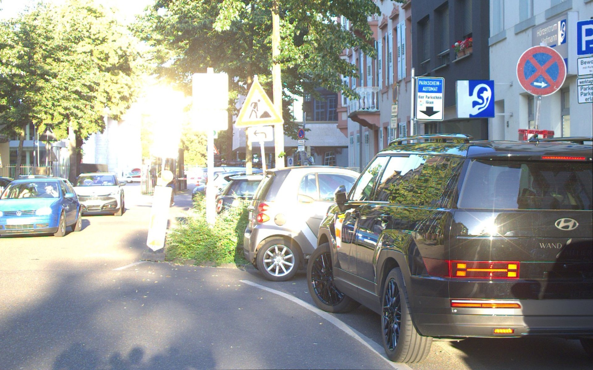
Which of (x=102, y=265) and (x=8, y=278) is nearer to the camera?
(x=8, y=278)

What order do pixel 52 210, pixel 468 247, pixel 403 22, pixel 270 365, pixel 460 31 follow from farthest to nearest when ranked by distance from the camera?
pixel 403 22 > pixel 460 31 > pixel 52 210 > pixel 270 365 > pixel 468 247

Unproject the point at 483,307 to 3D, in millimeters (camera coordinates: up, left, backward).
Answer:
(-859, -1288, -7230)

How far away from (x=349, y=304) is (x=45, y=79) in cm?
3485

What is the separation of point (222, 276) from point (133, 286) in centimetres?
175

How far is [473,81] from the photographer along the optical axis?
22.6m

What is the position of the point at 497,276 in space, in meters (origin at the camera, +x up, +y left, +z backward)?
(-0.64, -1.38, -7.19)

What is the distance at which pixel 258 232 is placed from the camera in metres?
15.2

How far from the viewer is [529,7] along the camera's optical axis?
22.1m

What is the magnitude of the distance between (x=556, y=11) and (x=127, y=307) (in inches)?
476

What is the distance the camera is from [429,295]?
7378 mm

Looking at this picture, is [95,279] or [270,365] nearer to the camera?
[270,365]

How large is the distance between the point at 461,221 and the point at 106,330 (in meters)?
3.99

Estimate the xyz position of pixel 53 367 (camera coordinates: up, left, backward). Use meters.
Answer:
(-1.40, 1.81, -7.96)

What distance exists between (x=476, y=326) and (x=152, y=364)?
8.37 feet

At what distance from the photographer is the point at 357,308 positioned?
1059cm

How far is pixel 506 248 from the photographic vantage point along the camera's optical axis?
7.15 meters

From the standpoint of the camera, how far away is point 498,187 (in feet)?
23.8

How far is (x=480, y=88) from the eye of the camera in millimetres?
22605

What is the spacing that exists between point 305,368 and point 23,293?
583 centimetres

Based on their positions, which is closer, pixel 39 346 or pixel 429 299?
pixel 429 299

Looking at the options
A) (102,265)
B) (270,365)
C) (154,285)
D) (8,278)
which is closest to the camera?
(270,365)

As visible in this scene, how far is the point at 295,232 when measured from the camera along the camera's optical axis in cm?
1412
